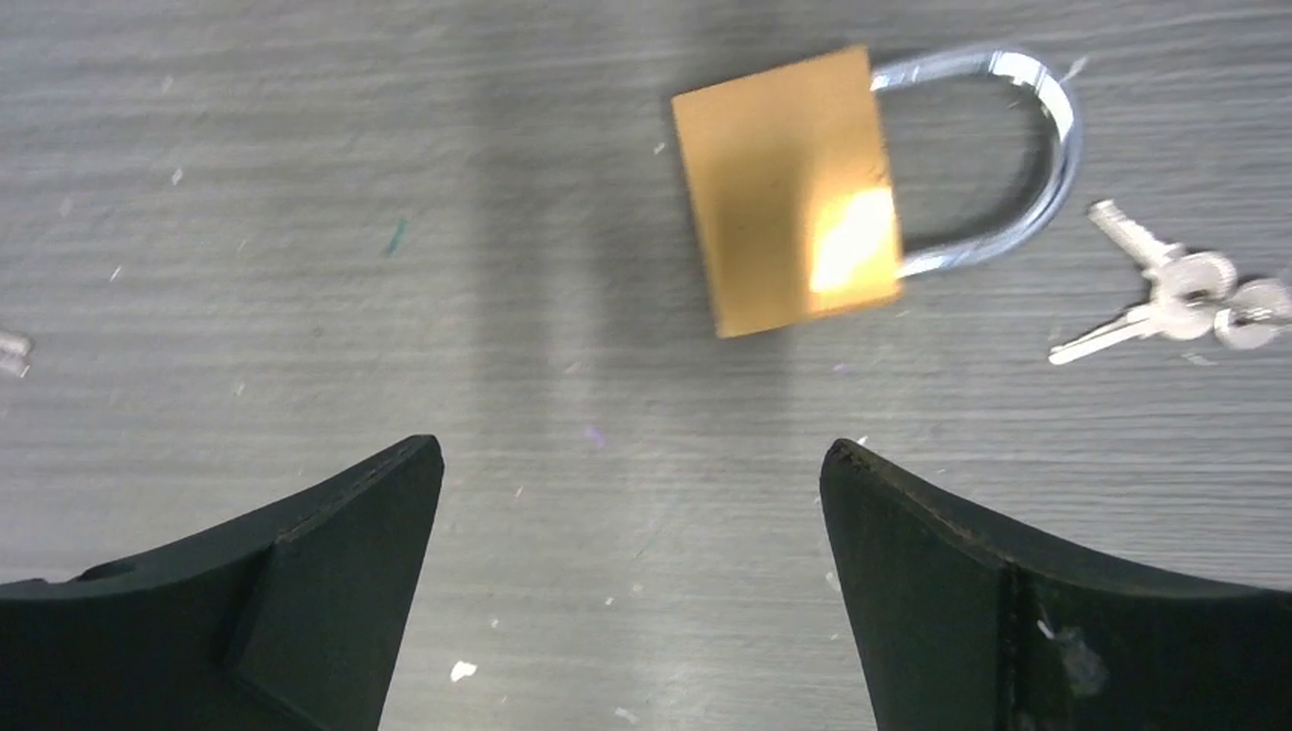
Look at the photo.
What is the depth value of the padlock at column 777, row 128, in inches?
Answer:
7
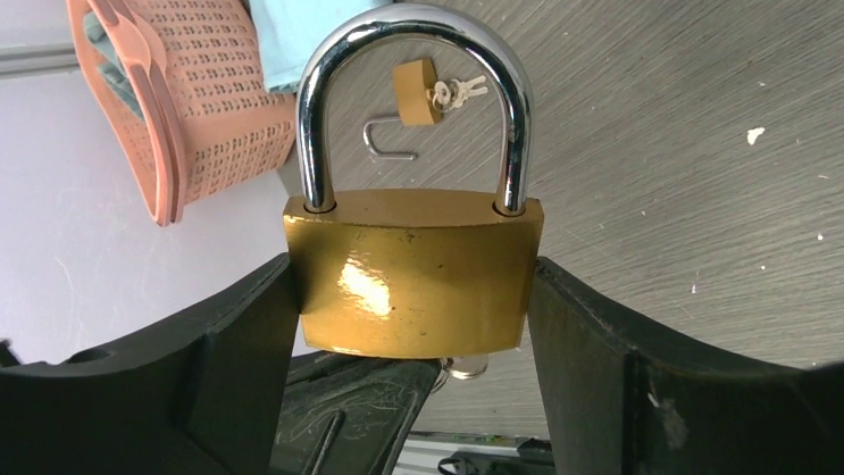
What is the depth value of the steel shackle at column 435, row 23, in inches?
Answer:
4
